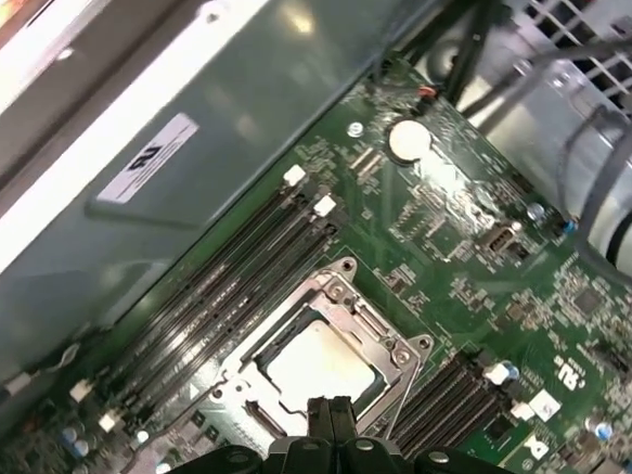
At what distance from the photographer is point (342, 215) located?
0.207 m

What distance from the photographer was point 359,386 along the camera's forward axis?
212 mm

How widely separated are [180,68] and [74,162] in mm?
24

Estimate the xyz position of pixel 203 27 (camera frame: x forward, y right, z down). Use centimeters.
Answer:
(7.1, -1.9, -3.5)

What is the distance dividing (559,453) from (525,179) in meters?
0.141

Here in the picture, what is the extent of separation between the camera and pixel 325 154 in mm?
222

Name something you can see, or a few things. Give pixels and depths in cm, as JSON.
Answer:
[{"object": "cpu", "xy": [321, 367], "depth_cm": 21.2}, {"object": "round coin battery", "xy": [408, 140], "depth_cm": 21.7}]

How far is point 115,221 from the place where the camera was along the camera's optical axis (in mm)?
124

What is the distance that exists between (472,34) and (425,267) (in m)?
0.127

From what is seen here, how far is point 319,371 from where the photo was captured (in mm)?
212

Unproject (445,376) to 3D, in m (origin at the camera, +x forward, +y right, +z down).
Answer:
(0.215, 0.065, 0.070)

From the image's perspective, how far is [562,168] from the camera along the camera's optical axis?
0.237 meters

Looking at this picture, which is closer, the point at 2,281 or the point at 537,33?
the point at 2,281

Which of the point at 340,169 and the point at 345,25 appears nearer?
the point at 345,25

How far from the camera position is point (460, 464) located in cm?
10.2

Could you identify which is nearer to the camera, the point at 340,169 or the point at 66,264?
the point at 66,264

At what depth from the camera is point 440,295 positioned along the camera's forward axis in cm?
22.1
